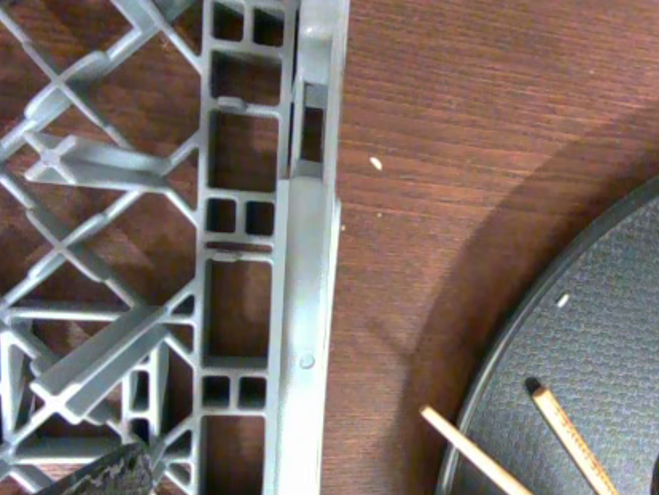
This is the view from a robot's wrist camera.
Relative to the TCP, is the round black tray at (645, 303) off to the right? Yes.
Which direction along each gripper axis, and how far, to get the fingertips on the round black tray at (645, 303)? Right by 11.2 cm; down by 4.1 cm; forward by 14.4 cm.
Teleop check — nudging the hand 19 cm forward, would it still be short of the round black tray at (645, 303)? No.
